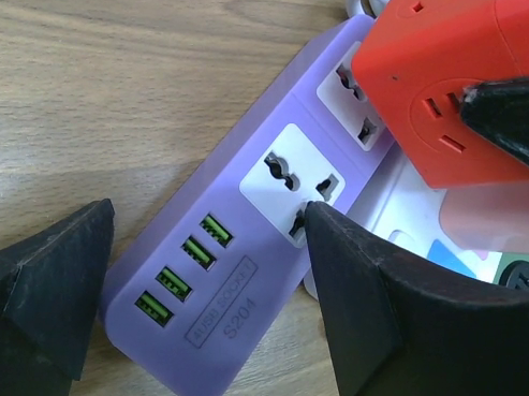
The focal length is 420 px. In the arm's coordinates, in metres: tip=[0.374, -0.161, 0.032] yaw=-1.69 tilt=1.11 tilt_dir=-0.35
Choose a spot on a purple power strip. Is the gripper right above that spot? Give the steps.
Purple power strip: at (234, 255)
Spot straight below the gripper: (209, 209)
Error right in the picture: about 0.004 m
Error up in the picture: about -0.016 m
Picture right, in the arm's axes = (cos(yaw), sin(yaw)) = (cos(-1.69), sin(-1.69)) = (-0.119, -0.993)
Picture up, in the arm's axes = (-sin(yaw), cos(yaw)) = (0.993, -0.119)
Move = error right * picture right + error up * picture up = 0.004 * (-0.119, -0.993) + (-0.016) * (0.993, -0.119) = (-0.016, -0.002) m
Goal = tip + move = (0.374, -0.161) + (-0.016, -0.002) = (0.358, -0.163) m
Distance to move = sqrt((-0.016)^2 + (-0.002)^2) = 0.016 m
Lined up (within 0.02 m)? 0.016 < 0.02, so yes
